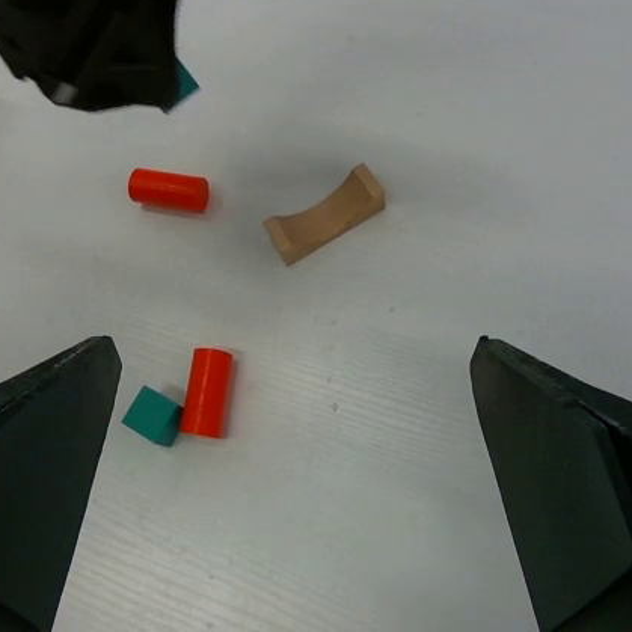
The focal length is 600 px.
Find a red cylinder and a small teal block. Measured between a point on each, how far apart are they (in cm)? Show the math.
Red cylinder: pixel (210, 379), depth ~ 34.1 cm
Small teal block: pixel (153, 417), depth ~ 33.6 cm
Offset across the image ~ 3.8 cm
Depth offset = 34.1 - 33.6 = 0.5 cm
Straight-line distance = sqrt(offset across the image**2 + depth offset**2) = sqrt(3.8**2 + 0.5**2) = 3.8 cm
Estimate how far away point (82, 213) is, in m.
0.422
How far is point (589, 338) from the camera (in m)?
0.334
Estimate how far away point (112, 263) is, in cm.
40.4
